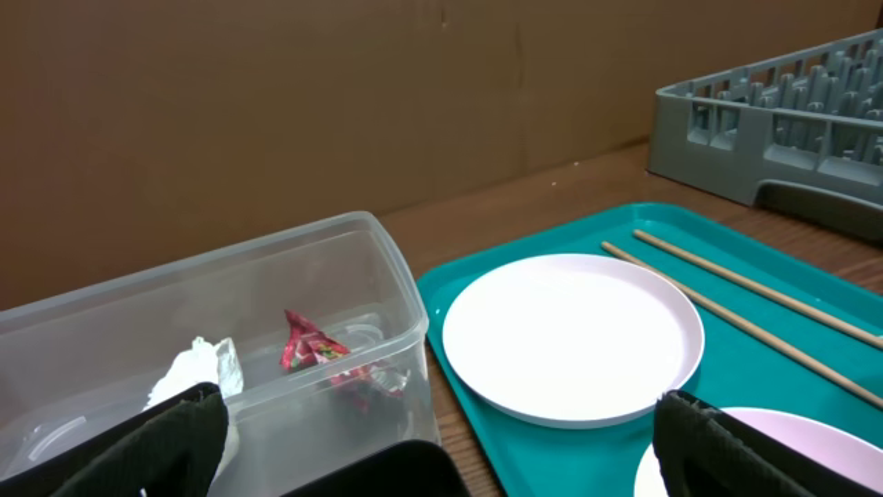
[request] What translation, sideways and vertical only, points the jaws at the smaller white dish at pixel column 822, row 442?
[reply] The planar move that aligns the end effector with the smaller white dish at pixel column 822, row 442 is 17.2 centimetres to the right and 9.3 centimetres down.
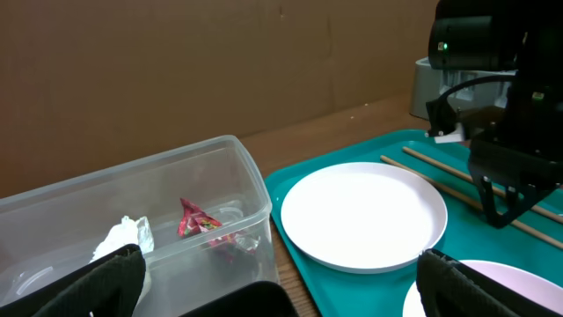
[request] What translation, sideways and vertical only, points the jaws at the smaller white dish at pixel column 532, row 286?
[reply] The planar move that aligns the end effector with the smaller white dish at pixel column 532, row 286 is 17.5 centimetres to the right and 9.4 centimetres down.
